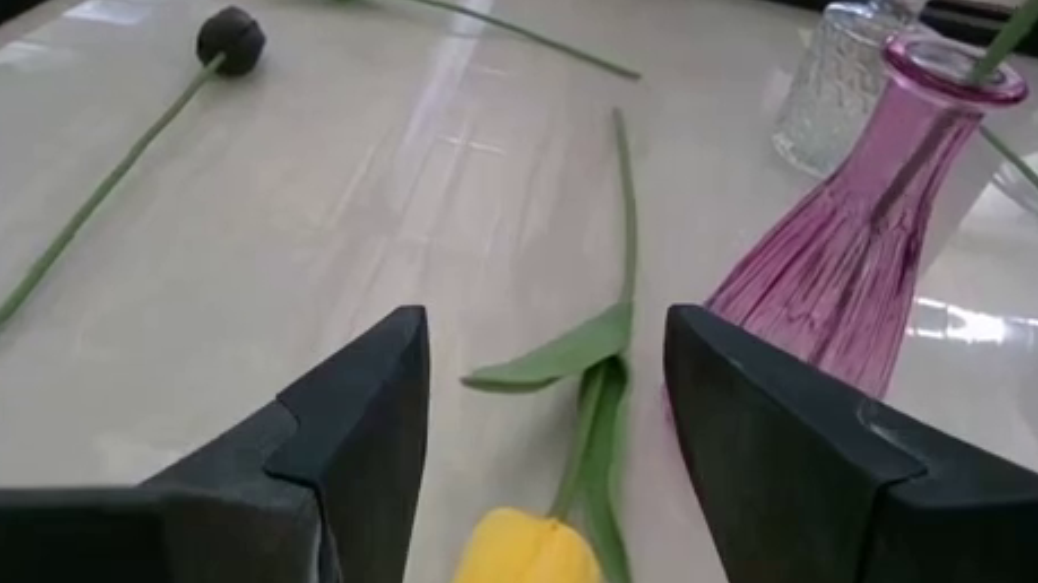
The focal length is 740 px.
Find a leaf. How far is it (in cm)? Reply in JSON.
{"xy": [595, 340], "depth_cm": 26.1}
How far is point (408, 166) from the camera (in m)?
0.372
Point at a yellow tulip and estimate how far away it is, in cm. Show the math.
Location: (530, 566)
Endpoints: (462, 561), (595, 561)
Span in the image = 595 − 462 = 133 px
Real span ≈ 3.5 cm
Distance from the camera = focal length × real span / span in the image = 740 × 3.5 / 133 = 19.5 cm
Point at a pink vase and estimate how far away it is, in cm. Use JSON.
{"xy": [817, 290], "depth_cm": 21.9}
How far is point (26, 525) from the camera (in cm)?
3.6
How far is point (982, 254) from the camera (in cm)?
38.4
